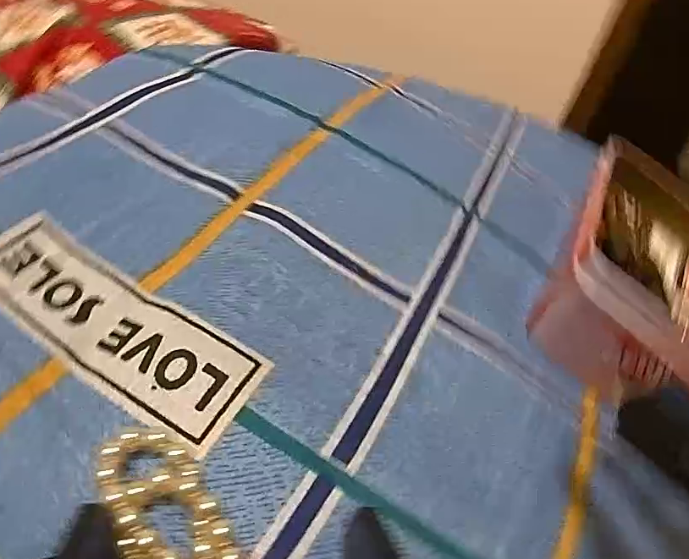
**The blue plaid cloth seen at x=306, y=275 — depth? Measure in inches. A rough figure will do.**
7 inches

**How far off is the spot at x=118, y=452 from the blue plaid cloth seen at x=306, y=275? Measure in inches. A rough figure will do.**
4 inches

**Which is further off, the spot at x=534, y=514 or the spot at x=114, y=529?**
the spot at x=534, y=514

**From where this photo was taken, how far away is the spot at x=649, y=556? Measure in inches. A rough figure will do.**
6 inches

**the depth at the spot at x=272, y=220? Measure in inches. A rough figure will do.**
8 inches

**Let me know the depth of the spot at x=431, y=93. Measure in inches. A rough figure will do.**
13 inches

